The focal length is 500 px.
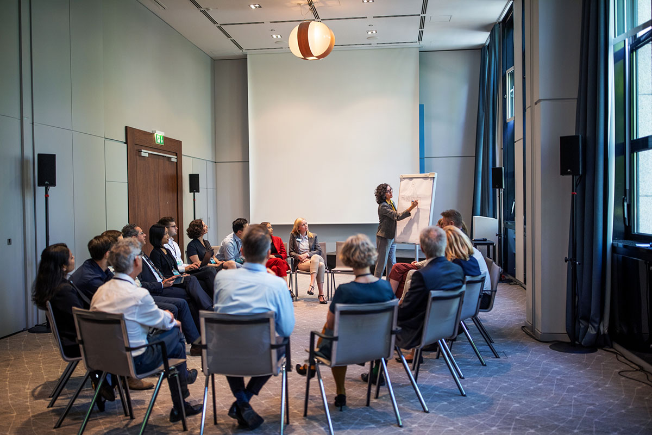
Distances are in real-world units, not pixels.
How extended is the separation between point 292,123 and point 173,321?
7806mm

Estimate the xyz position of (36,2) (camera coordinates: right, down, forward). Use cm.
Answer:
(-327, -242, 571)

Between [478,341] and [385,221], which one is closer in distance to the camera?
[478,341]

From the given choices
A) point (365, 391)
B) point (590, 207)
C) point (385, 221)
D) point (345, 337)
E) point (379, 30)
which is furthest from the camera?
point (379, 30)

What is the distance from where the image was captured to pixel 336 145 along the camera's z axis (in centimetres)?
1044

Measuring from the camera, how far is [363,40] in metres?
9.82

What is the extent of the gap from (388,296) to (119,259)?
1613 mm

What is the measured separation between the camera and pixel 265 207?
10625 mm

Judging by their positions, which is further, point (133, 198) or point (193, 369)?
point (133, 198)

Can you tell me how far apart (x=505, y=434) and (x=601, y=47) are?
337 centimetres

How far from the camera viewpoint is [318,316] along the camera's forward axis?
6.14 meters

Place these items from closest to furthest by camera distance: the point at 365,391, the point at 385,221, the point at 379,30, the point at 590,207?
the point at 365,391 < the point at 590,207 < the point at 385,221 < the point at 379,30

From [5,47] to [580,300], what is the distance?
630cm

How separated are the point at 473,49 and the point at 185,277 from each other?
838cm

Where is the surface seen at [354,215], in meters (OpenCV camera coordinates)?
(0.59, -0.05, 10.46)

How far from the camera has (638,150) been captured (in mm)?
4414

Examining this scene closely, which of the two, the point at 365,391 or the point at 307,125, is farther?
the point at 307,125

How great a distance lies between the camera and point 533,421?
10.2 ft

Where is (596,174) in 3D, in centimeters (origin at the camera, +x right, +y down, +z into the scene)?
(239, -38, 447)

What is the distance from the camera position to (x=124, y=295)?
286 cm

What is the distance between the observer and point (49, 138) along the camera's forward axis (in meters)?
5.91

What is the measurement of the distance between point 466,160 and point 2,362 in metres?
8.93

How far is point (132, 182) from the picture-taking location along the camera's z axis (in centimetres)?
757
